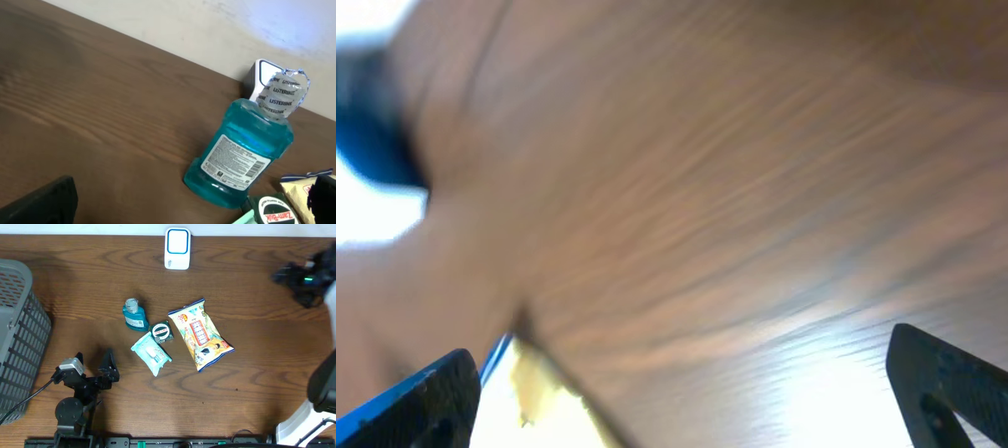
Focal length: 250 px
After going 8 cm forward, am I still short of the mouthwash bottle near (243, 155)?
Answer: Yep.
What is the distance between the camera and the tin near (276, 216)?
Answer: 28.7 cm.
From the wrist camera view, is the tin near (276, 216) on the gripper's left side?
Answer: Nope.
Is the mouthwash bottle near (243, 155) rightward of where the gripper currently is?
Answer: Yep.
